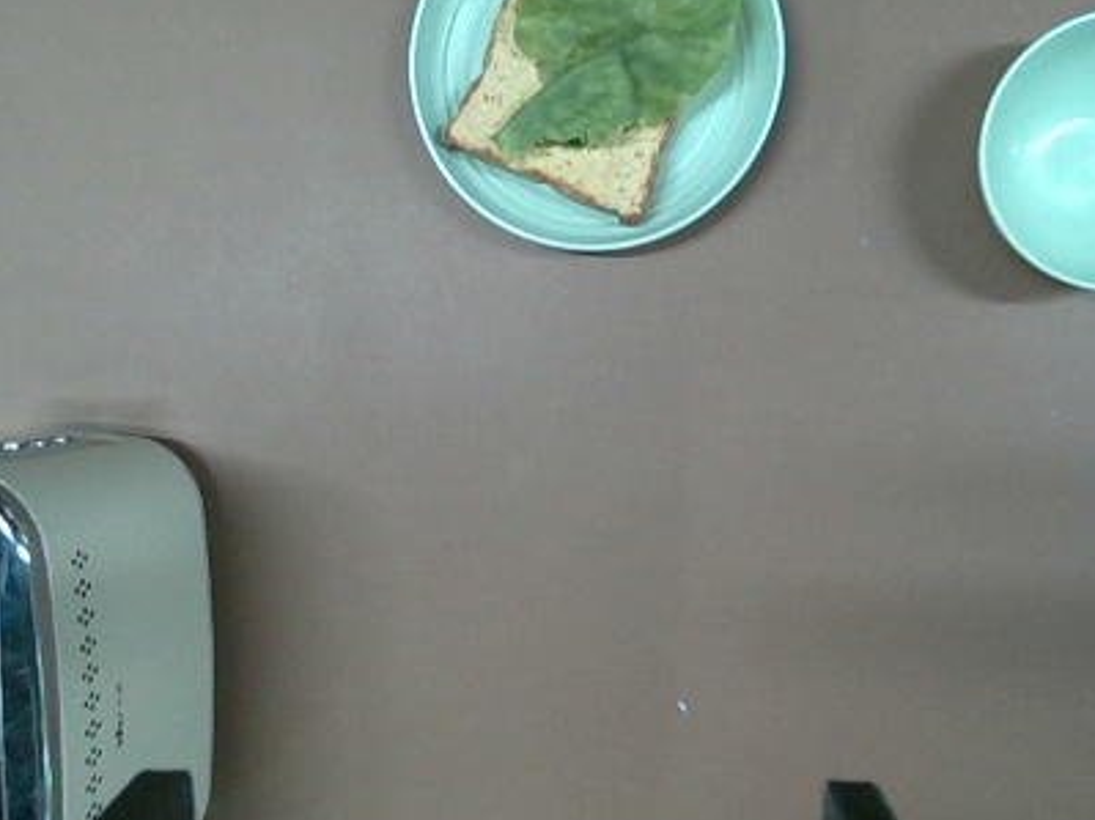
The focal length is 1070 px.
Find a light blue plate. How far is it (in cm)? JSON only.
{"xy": [723, 130], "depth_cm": 56.8}
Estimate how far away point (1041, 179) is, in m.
0.548
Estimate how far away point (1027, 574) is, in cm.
57.6
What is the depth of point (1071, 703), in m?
0.579
